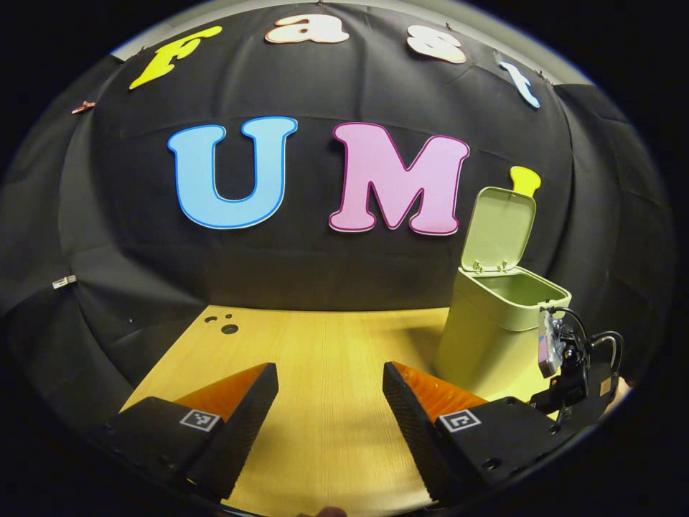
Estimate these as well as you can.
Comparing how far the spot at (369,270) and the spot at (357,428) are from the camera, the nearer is the spot at (357,428).
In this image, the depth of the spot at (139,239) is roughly 49.2cm.
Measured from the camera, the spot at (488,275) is 41.8cm away.
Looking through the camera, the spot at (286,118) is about 40.9cm away.
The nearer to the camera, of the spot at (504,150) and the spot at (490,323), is the spot at (490,323).
